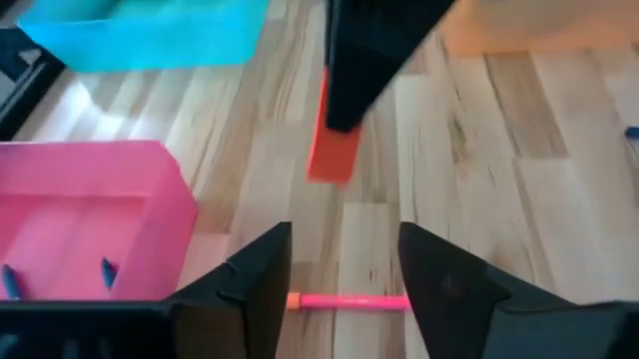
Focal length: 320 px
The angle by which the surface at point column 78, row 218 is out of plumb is 89 deg.
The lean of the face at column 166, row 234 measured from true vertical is 7 deg.
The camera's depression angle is 57 deg.
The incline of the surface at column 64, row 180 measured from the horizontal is 86 deg.
